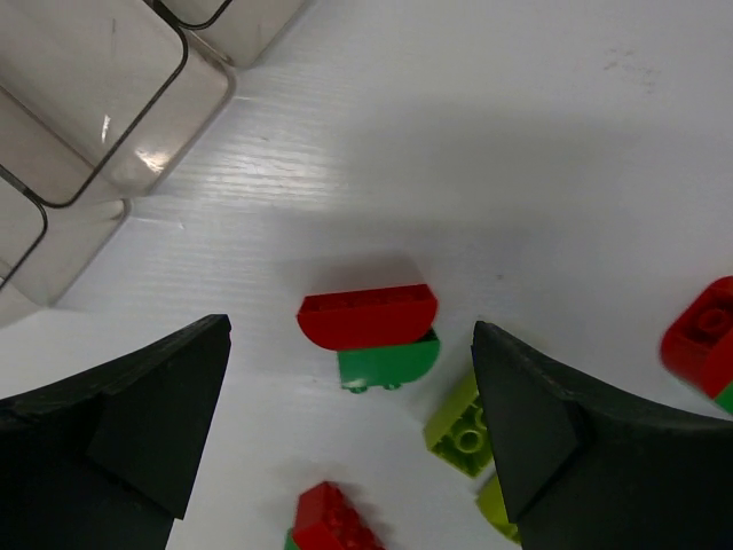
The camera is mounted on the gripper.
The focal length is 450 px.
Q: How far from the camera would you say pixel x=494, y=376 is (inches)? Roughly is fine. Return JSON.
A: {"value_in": 5}
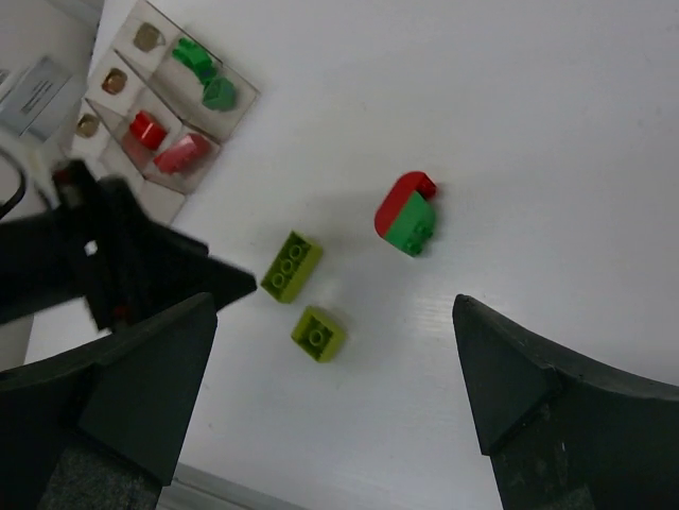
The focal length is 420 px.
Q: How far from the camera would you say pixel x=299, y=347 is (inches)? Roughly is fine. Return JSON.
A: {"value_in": 16}
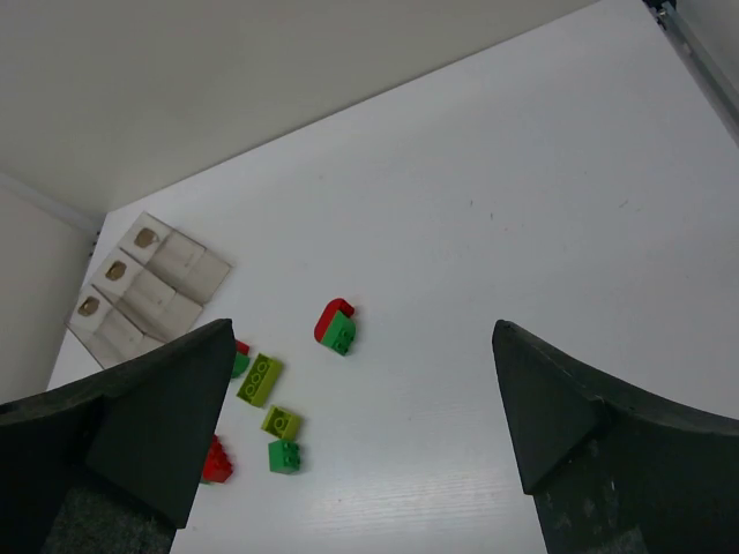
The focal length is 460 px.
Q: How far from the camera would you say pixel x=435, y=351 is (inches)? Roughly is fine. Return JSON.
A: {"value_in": 21}
